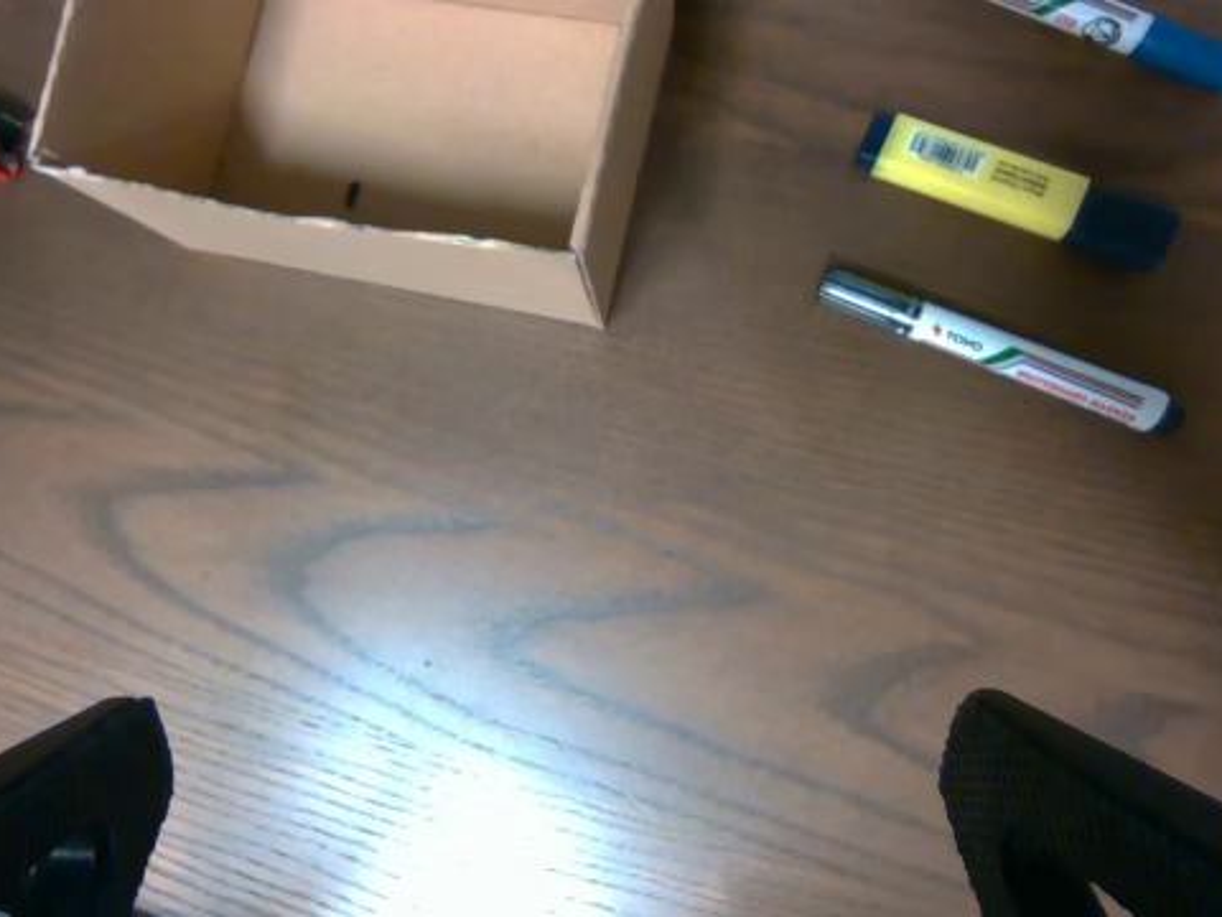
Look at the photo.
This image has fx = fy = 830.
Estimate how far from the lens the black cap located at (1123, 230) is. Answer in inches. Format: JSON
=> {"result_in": 11.9}
